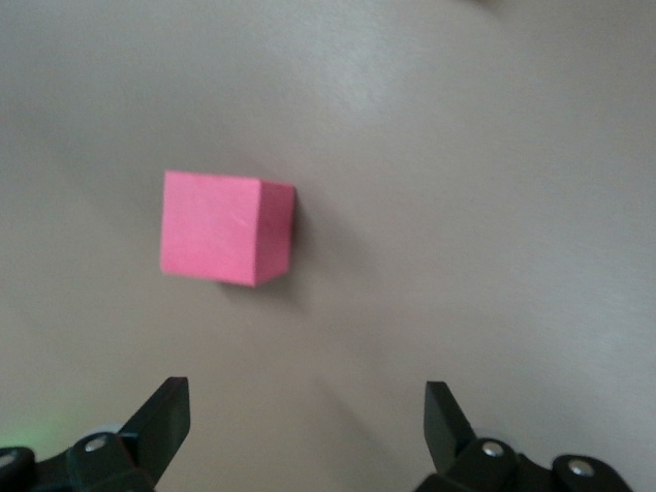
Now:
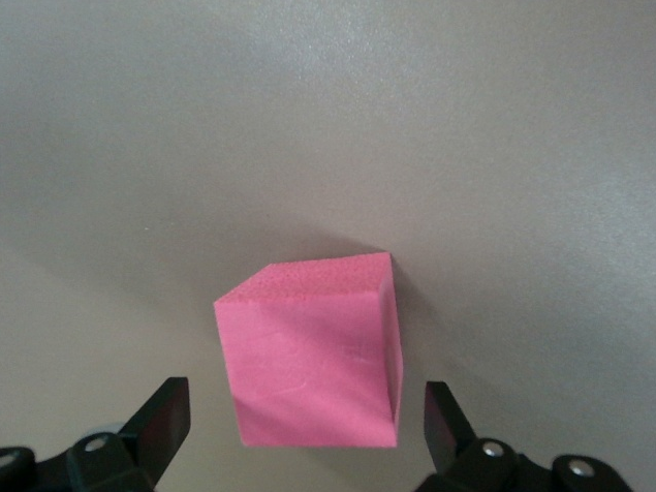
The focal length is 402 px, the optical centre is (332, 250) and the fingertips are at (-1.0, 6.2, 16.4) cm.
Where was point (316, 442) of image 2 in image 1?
[206, 275]
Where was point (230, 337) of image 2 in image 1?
[171, 197]
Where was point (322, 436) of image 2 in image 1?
[210, 269]
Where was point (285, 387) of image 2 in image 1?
[195, 234]
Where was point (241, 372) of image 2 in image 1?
[172, 220]
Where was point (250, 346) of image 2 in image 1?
[181, 204]
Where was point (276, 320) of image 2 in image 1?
[200, 189]
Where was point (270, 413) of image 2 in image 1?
[183, 250]
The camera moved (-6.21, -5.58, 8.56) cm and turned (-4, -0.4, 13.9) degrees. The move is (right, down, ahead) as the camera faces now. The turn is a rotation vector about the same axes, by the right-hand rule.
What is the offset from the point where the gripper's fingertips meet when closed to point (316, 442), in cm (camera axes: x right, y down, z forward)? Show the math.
Same point in image 1: (206, 275)
Lens distortion: small
With the camera's turn undone = (206, 275) rotated by (4, 0.4, -13.9) degrees = (216, 276)
Parallax in y = 276 − 442 = -166 px
Pixels from centre = 276 − 250 = 26 px
Depth = (focal length × move down − pixels from centre × move ahead) ÷ parallax = (402 × (-5.58) − 26 × 8.56) ÷ (-166) = (-2243.16 − 222.56) ÷ (-166) = -2465.72 ÷ (-166) = 14.9 cm
Right of the camera = (x − centre x) × depth ÷ focal length = (316 − 332) × 14.9 ÷ 402 = -0.6 cm
Down from the camera = (y − centre y) × depth ÷ focal length = (442 − 250) × 14.9 ÷ 402 = 7.1 cm
Offset = (right, down, depth) − fingertips = (-0.6, 7.1, 14.9) − (-1.0, 6.2, 16.4) = (0.4, 0.9, -1.5) cm
Between the fingers? yes
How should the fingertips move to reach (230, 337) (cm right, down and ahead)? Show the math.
Same point in image 1: (171, 197)
Lens distortion: small
With the camera's turn undone = (171, 197) rotated by (4, 0.4, -13.9) degrees = (161, 209)
Parallax in y = 209 − 337 = -128 px
Pixels from centre = 209 − 250 = -41 px
Depth = (focal length × move down − pixels from centre × move ahead) ÷ parallax = (402 × (-5.58) − (-41) × 8.56) ÷ (-128) = (-2243.16 − (-350.96)) ÷ (-128) = -1892.2 ÷ (-128) = 14.8 cm
Right of the camera = (x − centre x) × depth ÷ focal length = (230 − 332) × 14.8 ÷ 402 = -3.8 cm
Down from the camera = (y − centre y) × depth ÷ focal length = (337 − 250) × 14.8 ÷ 402 = 3.2 cm
Offset = (right, down, depth) − fingertips = (-3.8, 3.2, 14.8) − (-1.0, 6.2, 16.4) = (-2.8, -3.0, -1.6) cm
Between the fingers? no
